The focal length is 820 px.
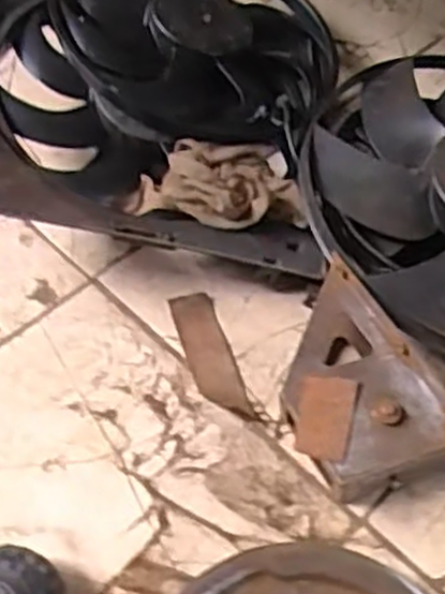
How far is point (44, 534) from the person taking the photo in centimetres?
77.6

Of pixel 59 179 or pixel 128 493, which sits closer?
pixel 128 493

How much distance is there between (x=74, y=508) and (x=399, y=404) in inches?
12.83

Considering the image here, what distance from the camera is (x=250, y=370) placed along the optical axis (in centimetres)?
89.3

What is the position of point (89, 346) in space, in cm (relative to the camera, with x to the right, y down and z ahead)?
(-14.1, 5.3, 88.7)

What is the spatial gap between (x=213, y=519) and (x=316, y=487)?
0.109 metres

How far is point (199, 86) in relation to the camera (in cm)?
97.8

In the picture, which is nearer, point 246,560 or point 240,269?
point 246,560

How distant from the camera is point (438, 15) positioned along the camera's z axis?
1182mm

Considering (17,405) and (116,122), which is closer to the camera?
(17,405)

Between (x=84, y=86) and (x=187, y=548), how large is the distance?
53.8 cm

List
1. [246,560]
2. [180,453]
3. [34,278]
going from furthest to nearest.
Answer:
1. [34,278]
2. [180,453]
3. [246,560]

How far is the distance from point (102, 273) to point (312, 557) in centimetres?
39.2

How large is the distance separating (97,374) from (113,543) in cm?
17.7

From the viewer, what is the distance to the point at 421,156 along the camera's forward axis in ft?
3.076

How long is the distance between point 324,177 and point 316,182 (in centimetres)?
1.1

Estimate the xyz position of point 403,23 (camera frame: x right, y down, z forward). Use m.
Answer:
(0.268, -0.406, 1.191)

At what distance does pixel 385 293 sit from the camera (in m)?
0.850

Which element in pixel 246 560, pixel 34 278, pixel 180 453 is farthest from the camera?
pixel 34 278

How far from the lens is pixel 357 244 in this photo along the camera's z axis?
3.024 ft

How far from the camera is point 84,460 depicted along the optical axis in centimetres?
81.9

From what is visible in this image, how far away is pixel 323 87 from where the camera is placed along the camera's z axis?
1.048 meters

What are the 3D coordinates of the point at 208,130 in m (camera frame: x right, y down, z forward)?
(-0.016, -0.193, 0.946)
